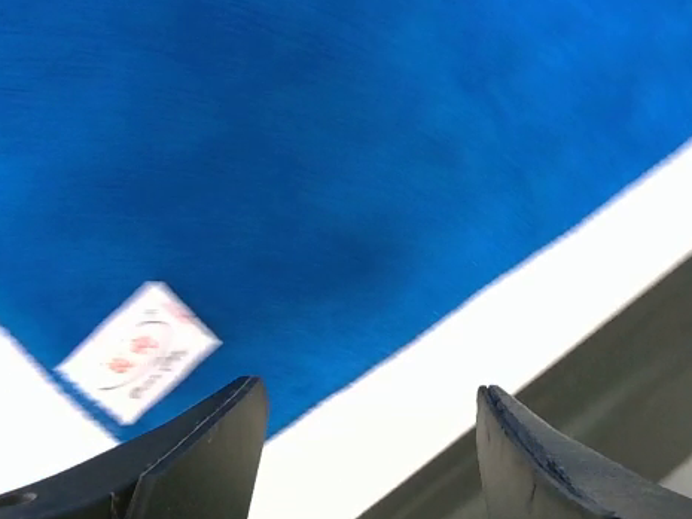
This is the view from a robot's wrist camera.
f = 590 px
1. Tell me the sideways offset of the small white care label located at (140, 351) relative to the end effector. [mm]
66 millimeters to the left.
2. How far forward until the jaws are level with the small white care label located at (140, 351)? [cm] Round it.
2 centimeters.
